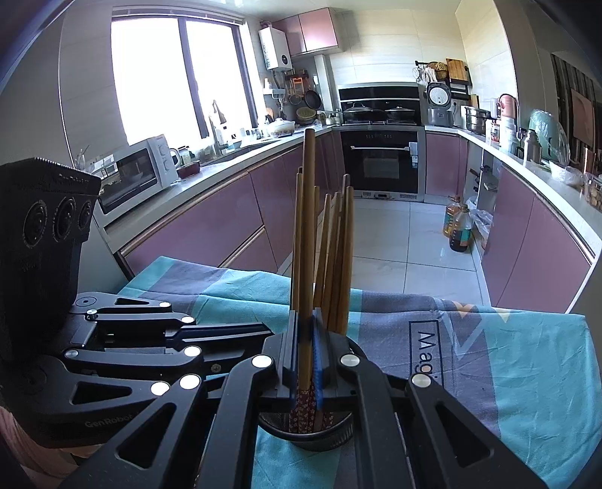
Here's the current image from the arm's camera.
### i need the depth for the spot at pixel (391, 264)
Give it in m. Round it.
1.48 m

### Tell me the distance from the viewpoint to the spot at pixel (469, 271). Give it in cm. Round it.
126 cm

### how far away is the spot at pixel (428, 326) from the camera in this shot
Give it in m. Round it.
0.25 m

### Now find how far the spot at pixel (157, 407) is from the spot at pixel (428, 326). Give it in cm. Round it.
28 cm

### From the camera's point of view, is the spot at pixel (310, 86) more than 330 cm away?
no

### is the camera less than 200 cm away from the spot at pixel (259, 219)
yes

